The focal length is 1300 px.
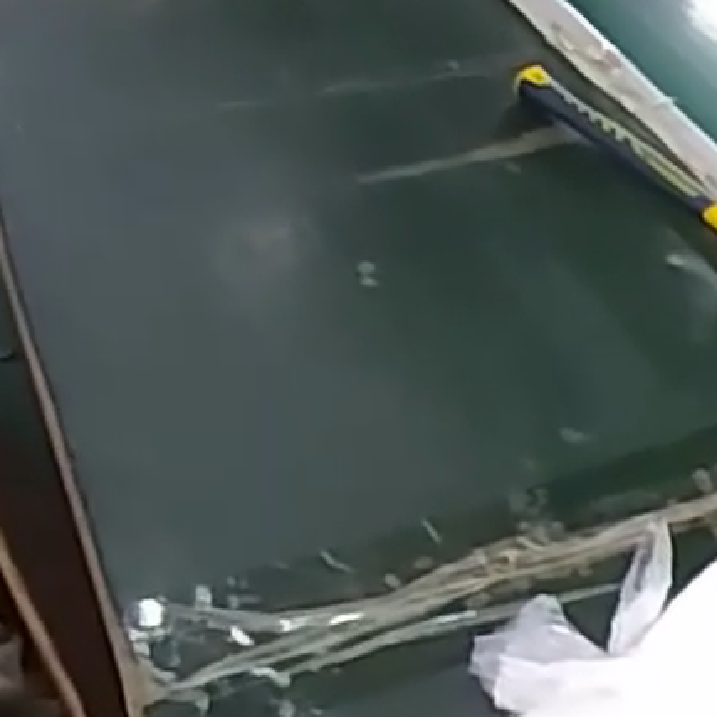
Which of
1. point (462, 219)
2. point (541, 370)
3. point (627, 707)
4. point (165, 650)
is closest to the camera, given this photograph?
point (627, 707)

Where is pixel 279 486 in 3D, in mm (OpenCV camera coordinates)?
(-36, 59, 620)

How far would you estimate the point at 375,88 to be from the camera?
34.20 inches

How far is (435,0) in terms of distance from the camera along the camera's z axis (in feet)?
3.19

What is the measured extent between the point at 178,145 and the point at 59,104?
3.63 inches

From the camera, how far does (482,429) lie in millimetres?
631

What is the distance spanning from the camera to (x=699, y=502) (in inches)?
23.37

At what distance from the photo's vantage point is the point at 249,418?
0.66 m

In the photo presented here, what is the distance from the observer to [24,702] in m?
0.97

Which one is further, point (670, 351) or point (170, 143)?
point (170, 143)

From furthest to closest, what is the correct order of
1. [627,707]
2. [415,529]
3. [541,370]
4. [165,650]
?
[541,370]
[415,529]
[165,650]
[627,707]

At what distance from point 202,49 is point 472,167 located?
23.1cm

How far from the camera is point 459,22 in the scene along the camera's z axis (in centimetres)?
94.1

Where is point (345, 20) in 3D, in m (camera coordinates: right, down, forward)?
(-0.010, -0.246, 0.937)

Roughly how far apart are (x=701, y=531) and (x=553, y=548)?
69mm

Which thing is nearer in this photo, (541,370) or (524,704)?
(524,704)

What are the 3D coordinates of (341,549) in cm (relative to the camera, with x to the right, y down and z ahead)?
(-0.7, 8.3, 58.1)

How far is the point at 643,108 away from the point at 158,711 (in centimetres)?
52.4

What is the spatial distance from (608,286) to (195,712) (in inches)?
12.79

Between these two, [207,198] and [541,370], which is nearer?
[541,370]

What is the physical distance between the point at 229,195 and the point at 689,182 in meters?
0.28

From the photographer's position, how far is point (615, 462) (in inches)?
24.15

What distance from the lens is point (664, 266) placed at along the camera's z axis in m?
0.72
